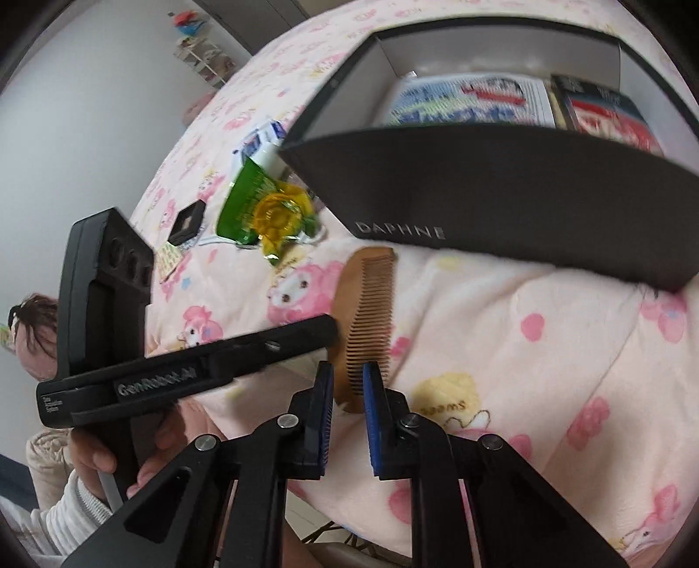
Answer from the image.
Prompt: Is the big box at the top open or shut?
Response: It is open, with some items visible inside.

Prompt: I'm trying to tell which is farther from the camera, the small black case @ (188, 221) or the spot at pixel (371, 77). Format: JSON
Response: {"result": "small black case @ (188, 221)"}

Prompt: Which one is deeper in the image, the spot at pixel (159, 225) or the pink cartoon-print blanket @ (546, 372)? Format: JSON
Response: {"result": "spot at pixel (159, 225)"}

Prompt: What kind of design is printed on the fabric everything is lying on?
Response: It has pink and yellow cartoon characters on a pale pink background.

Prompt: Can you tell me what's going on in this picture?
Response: A hand-held black gripper is positioned at a brown comb lying on pink patterned bedding, with a dark box and some small packets nearby.

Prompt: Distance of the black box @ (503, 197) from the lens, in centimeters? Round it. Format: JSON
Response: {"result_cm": 12}

